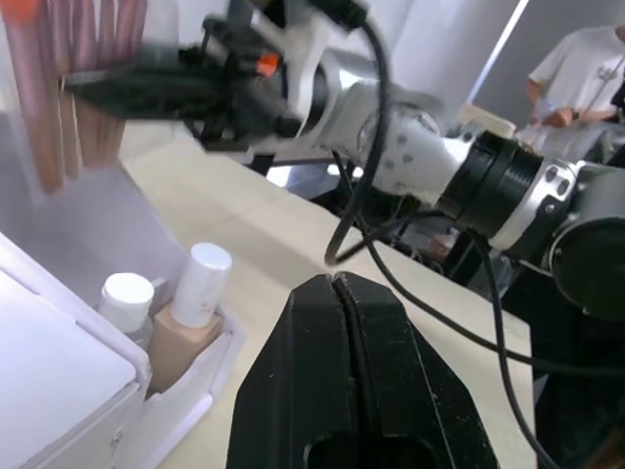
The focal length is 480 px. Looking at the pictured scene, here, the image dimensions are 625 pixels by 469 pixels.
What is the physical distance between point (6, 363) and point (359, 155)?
220 millimetres

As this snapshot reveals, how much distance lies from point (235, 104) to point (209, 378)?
162mm

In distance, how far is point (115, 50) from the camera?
0.204 m

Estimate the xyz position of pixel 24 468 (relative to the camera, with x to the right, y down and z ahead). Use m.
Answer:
(-0.080, 0.065, 0.125)

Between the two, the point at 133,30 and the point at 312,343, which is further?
the point at 133,30

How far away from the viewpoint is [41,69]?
18.9 cm

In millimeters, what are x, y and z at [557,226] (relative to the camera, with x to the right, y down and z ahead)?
(140, -4, 278)

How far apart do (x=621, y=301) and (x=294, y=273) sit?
0.324 m

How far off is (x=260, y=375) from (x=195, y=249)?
0.191 m

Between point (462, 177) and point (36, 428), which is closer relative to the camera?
point (36, 428)

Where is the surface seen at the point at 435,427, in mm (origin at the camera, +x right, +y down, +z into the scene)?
(15, 24, 59)

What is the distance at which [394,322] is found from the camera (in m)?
0.073

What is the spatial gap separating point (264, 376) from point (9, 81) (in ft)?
0.611

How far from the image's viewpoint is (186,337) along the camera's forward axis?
26.1cm

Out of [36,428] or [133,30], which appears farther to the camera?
[133,30]

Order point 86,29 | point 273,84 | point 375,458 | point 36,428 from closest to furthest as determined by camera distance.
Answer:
point 375,458, point 36,428, point 86,29, point 273,84

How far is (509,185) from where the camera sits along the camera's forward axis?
28.1cm

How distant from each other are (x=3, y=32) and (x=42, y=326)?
11.0 cm

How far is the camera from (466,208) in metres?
0.293

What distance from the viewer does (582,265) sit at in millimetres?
265

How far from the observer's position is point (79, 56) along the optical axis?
0.195 meters

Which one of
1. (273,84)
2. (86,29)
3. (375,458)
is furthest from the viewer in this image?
(273,84)

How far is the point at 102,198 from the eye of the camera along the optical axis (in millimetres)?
286
